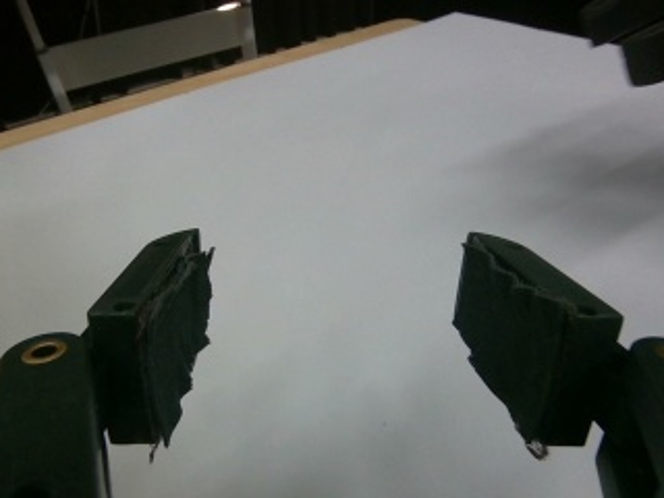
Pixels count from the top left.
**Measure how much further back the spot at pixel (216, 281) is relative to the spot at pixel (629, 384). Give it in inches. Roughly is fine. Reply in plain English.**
Compared with the spot at pixel (629, 384), the spot at pixel (216, 281) is farther from the lens by 7 inches.

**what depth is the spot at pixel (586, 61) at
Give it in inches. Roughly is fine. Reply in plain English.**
Measured from the camera, the spot at pixel (586, 61) is 19 inches away.

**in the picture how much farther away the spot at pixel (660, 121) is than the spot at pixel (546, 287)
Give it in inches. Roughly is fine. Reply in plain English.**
The spot at pixel (660, 121) is farther from the camera than the spot at pixel (546, 287) by 12 inches.

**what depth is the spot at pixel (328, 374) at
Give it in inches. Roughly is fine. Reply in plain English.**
The range from the camera to the spot at pixel (328, 374) is 8 inches.

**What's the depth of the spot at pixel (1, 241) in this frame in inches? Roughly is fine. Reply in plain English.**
The spot at pixel (1, 241) appears at a camera distance of 11 inches.

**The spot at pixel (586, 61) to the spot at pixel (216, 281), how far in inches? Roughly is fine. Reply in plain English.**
The spot at pixel (586, 61) and the spot at pixel (216, 281) are 18 inches apart.

